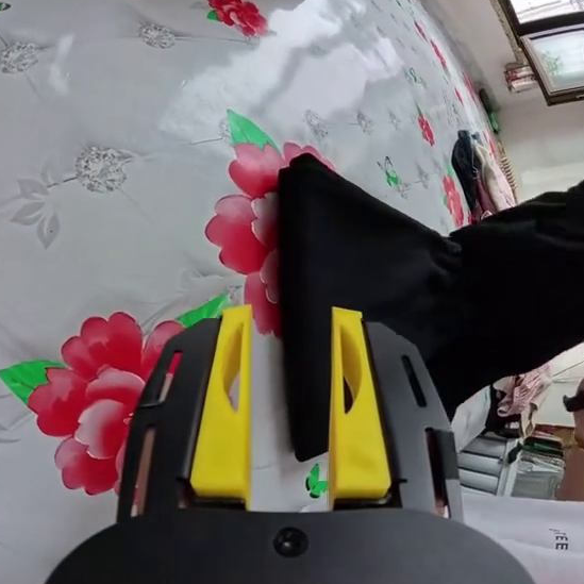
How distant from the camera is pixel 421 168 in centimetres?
51.3

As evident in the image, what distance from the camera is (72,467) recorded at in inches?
5.25

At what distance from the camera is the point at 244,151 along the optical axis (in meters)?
0.243

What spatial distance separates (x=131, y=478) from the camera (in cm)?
5.8

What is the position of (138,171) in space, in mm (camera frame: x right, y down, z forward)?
(-105, -83, 182)

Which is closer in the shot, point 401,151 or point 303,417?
point 303,417

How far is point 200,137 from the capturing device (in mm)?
215

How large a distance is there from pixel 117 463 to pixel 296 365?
15.0 centimetres

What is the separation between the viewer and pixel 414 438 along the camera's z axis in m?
0.069

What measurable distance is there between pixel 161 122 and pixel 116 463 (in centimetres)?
24.0

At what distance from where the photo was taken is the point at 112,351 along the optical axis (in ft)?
0.537

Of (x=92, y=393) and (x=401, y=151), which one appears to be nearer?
(x=92, y=393)

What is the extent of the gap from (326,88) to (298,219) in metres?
0.223

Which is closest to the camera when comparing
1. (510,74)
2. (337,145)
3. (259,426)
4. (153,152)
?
(153,152)

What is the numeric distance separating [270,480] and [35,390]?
194mm

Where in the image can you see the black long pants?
(465,290)

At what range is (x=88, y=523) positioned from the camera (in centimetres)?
12.9

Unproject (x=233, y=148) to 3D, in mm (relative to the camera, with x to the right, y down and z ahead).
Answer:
(-50, -122, 235)
